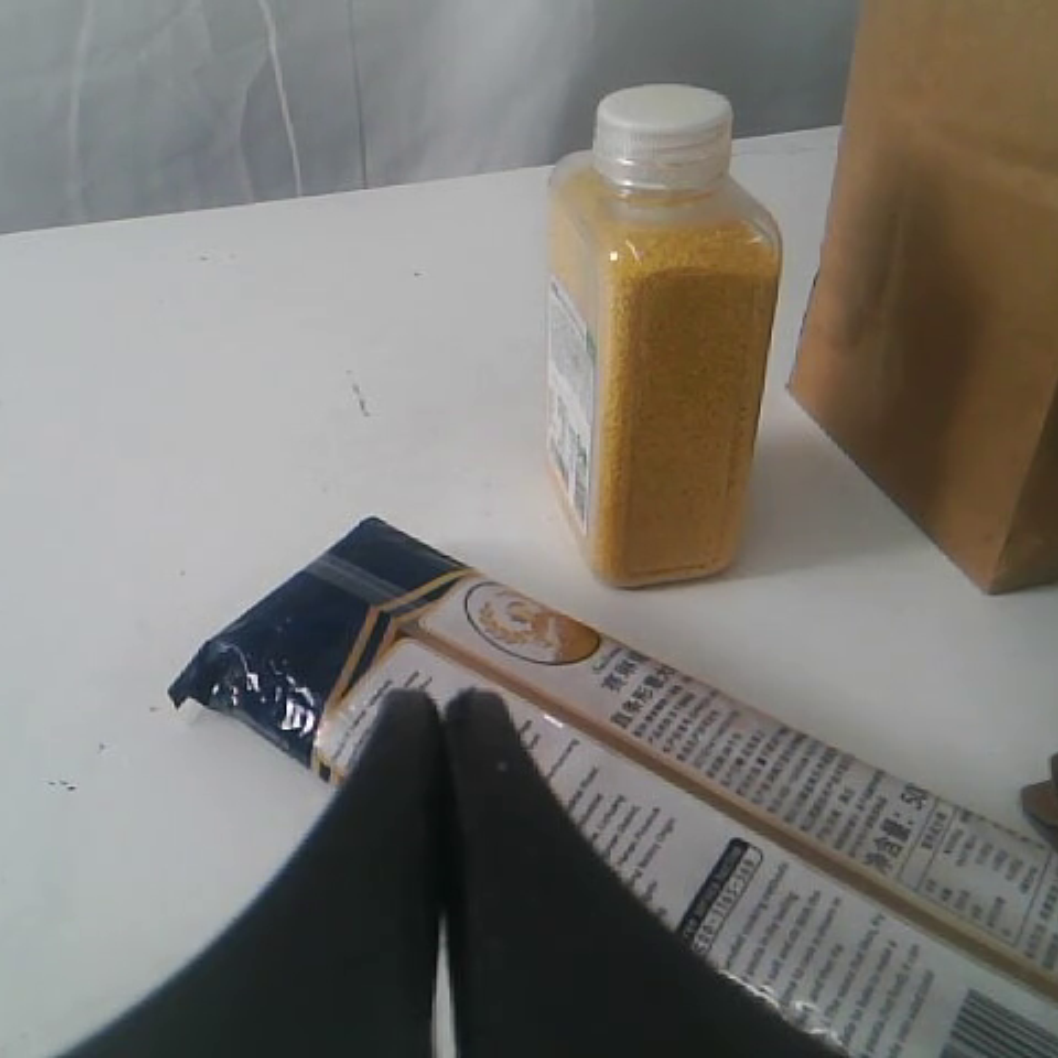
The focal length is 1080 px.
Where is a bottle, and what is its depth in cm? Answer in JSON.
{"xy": [664, 355], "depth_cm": 32.0}
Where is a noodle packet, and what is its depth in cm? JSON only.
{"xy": [719, 772], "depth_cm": 27.2}
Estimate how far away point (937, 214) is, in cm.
35.0
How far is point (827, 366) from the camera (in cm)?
44.4
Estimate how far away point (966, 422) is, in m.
0.361
